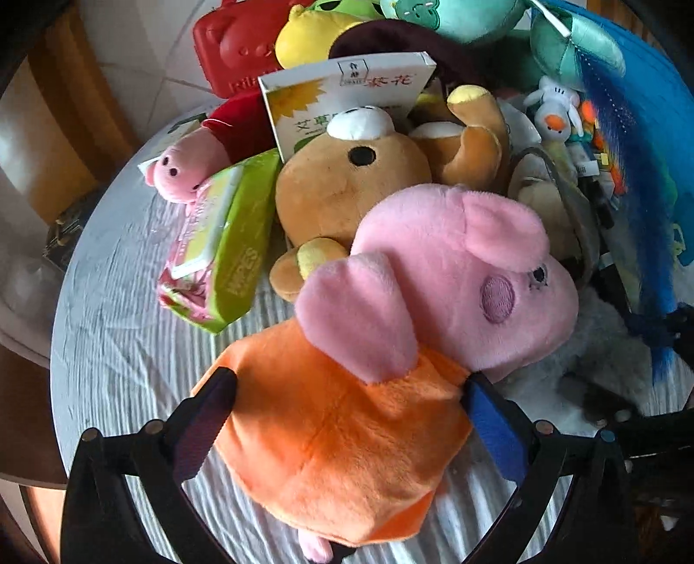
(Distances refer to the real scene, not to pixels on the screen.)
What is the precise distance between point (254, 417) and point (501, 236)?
0.113 metres

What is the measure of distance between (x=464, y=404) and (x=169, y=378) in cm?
21.1

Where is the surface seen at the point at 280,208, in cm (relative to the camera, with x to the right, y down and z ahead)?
(-4.0, -5.2, 15.7)

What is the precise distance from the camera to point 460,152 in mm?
126

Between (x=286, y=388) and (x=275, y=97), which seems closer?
(x=286, y=388)

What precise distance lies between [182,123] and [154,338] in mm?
411

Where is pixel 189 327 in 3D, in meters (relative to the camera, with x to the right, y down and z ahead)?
(-0.131, 0.030, 0.198)

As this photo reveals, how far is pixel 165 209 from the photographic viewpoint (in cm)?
28.1

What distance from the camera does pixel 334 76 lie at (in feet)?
0.386

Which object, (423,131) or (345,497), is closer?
(345,497)

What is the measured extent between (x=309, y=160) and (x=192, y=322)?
12.7 centimetres

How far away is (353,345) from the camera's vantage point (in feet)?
0.271

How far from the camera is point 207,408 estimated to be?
80 millimetres

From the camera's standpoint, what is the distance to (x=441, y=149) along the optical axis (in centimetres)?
15.0

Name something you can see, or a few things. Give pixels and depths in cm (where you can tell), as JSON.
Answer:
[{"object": "pink pig plush", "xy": [456, 269], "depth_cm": 8.3}, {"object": "red case", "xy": [230, 48]}, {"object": "white-clothed round table", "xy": [109, 326]}, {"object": "orange dress", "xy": [338, 456]}, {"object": "green wipes pack", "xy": [234, 256], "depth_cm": 16.1}, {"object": "small pink pig", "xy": [178, 174], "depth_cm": 19.3}]

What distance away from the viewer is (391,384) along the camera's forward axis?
0.269 ft

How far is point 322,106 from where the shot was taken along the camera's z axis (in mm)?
143

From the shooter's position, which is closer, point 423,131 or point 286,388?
point 286,388
